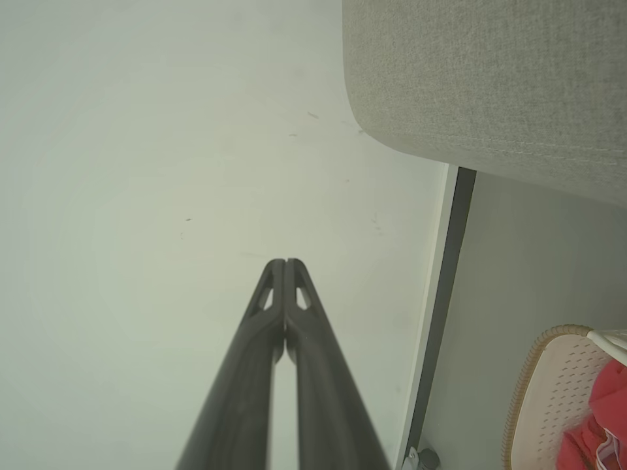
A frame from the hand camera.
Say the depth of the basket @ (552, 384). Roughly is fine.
404 millimetres
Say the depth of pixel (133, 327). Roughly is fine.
678 millimetres
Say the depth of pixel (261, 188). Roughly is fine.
618 millimetres
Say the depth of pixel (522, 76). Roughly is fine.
163 millimetres
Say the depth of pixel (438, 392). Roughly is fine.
835 millimetres
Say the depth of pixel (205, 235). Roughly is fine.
633 millimetres
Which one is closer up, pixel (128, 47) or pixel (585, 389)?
pixel (585, 389)
